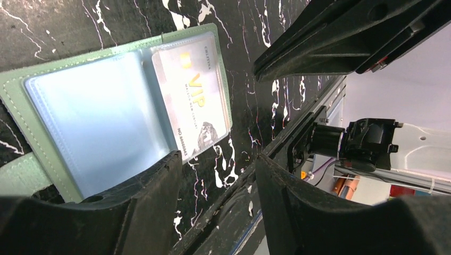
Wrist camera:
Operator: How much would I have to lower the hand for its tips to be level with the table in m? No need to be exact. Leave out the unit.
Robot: 0.06
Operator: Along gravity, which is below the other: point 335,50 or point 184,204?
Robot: point 184,204
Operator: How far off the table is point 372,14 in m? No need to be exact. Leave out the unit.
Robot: 0.13
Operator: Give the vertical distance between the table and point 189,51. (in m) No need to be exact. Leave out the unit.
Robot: 0.02
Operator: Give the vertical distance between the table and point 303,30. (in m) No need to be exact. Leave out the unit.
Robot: 0.09
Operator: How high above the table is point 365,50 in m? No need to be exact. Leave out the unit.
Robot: 0.12
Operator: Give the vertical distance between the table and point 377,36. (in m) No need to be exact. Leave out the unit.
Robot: 0.13
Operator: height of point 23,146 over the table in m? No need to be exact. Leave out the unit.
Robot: 0.00
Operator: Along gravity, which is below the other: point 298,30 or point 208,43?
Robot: point 208,43
